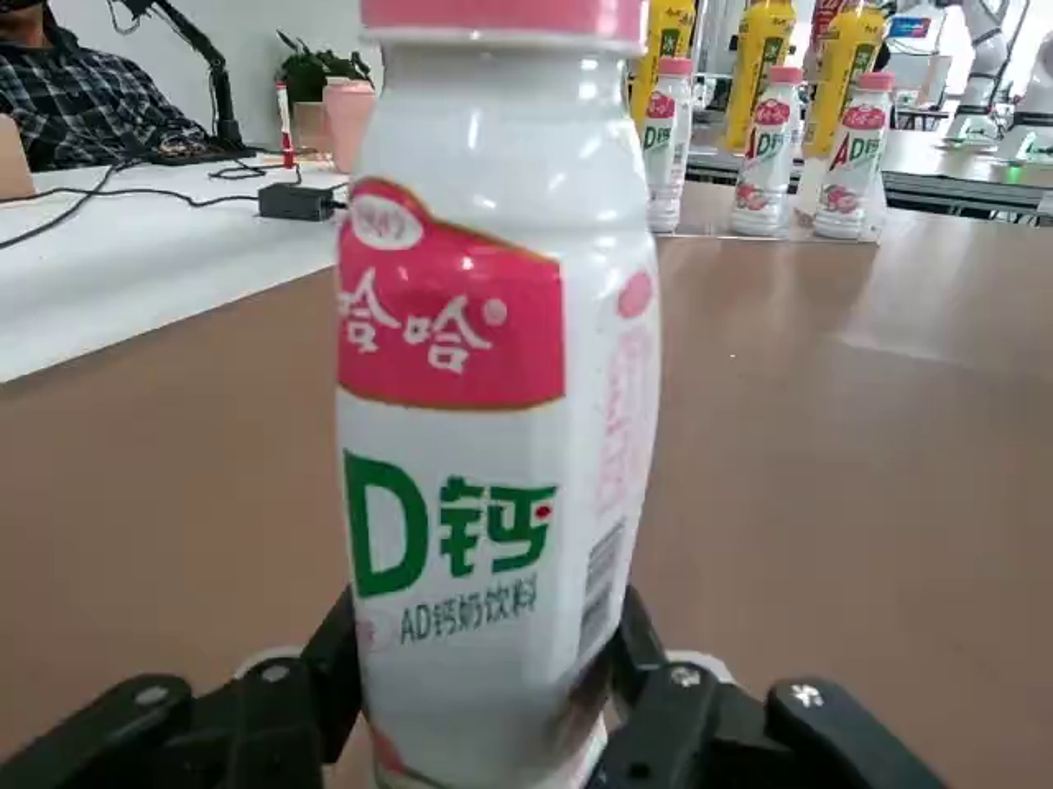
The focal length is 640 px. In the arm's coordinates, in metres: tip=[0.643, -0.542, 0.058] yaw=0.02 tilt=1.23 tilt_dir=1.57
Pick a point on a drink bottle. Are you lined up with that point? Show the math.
Drink bottle: pixel (496, 413)
Going straight down, the gripper lands at: (490, 759)
Offset right in the picture ~ 0.001 m
Offset up in the picture ~ -0.041 m (measured in the arm's xy plane; from this camera angle, the point appears above the landing spot)
Picture right, in the arm's axes = (cos(yaw), sin(yaw)) = (cos(0.02), sin(0.02)) = (1.000, 0.020)
Picture up, in the arm's axes = (-sin(yaw), cos(yaw)) = (-0.020, 1.000)
Move = offset right * picture right + offset up * picture up = 0.001 * (1.000, 0.020) + (-0.041) * (-0.020, 1.000) = (0.002, -0.041) m
New position = tip + move = (0.643, -0.542) + (0.002, -0.041) = (0.645, -0.583) m
Length of the move = sqrt(0.002**2 + (-0.041)**2) = 0.041 m
Lined up (within 0.02 m)? 0.041 >= 0.02, so no
